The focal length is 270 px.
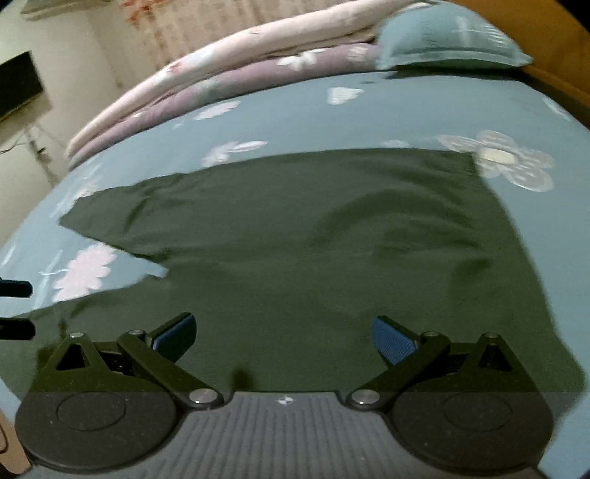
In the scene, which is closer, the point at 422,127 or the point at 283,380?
the point at 283,380

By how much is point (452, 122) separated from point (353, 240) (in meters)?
0.287

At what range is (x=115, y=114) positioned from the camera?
92.8cm

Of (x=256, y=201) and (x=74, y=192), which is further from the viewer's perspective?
(x=74, y=192)

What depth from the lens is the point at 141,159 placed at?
592mm

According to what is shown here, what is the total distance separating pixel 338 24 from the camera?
579mm

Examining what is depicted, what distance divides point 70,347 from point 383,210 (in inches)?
8.70

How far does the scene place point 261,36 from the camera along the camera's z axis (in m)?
0.645

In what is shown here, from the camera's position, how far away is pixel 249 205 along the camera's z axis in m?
0.282

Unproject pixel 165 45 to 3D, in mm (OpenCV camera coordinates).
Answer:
(-1122, -1932, 1815)

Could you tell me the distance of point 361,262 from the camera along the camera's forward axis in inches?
7.42

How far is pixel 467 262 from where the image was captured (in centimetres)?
15.6

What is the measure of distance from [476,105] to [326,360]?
1.604ft

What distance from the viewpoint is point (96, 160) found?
35.52 inches

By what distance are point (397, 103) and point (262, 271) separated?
1.307ft

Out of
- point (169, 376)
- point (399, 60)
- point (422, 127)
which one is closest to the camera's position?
point (169, 376)

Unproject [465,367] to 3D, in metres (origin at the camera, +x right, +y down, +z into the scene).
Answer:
(0.053, 0.034, 0.064)

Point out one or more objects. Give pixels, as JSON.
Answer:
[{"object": "dark screen", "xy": [18, 85]}]
